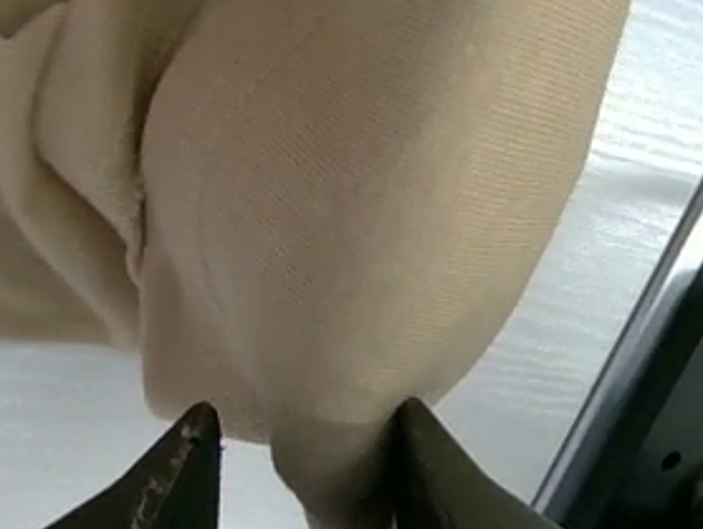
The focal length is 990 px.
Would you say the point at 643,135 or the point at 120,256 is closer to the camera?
the point at 120,256

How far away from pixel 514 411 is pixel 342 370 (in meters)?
0.133

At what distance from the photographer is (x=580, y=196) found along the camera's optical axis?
230 millimetres

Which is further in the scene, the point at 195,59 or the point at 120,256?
the point at 120,256

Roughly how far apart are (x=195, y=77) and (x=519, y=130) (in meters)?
0.046

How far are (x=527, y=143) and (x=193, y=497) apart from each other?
0.061 metres

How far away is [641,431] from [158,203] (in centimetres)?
16.6

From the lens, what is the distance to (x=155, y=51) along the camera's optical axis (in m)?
0.149

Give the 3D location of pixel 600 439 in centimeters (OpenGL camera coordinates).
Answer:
(6.8, -4.8, -27.2)

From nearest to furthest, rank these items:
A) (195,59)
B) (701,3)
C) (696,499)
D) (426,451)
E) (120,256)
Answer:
1. (426,451)
2. (195,59)
3. (120,256)
4. (701,3)
5. (696,499)

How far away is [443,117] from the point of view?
0.122 m

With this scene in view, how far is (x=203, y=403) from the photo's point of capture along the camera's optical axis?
0.494 ft

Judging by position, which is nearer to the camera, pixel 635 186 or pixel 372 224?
pixel 372 224

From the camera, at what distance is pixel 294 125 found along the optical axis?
131 mm

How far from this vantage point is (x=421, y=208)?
12.4 centimetres

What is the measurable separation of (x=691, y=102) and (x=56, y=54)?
146mm

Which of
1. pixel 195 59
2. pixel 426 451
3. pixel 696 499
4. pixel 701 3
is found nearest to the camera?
pixel 426 451

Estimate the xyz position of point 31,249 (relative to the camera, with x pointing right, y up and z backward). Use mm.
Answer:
(-59, 3, -180)

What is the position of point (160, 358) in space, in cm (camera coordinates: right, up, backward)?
(-3.1, -1.5, -15.8)

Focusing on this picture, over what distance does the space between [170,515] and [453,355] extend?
0.054 metres

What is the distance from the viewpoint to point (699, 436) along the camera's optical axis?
27.0 cm

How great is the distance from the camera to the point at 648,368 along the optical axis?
0.266 meters

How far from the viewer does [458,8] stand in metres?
0.120
